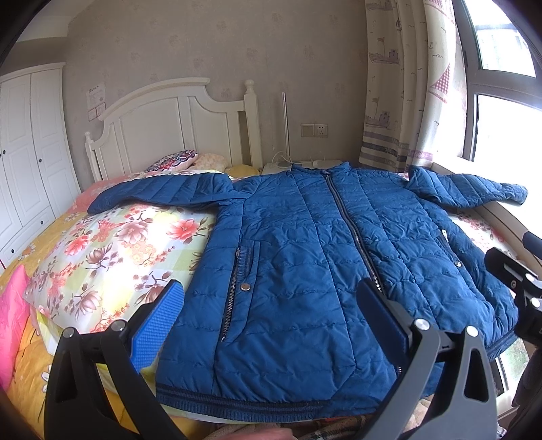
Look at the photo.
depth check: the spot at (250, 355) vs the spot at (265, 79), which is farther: spot at (265, 79)
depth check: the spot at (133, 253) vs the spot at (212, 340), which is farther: spot at (133, 253)
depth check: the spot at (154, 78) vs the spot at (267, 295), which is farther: spot at (154, 78)
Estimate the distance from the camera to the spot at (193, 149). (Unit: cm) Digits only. 127.4
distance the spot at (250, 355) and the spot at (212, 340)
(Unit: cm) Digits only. 4.6
